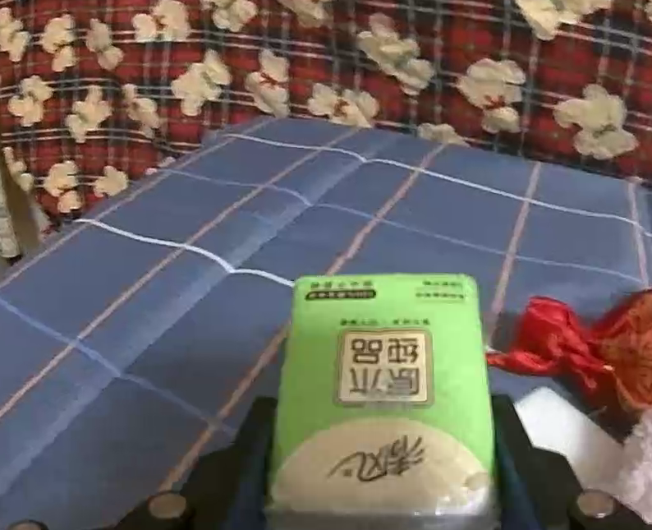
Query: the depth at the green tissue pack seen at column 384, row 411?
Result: about 10.4 cm
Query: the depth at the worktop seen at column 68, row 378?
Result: about 20.5 cm
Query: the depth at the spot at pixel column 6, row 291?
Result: about 25.6 cm
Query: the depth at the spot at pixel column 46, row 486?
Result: about 15.7 cm
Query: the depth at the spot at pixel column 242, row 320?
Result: about 24.3 cm
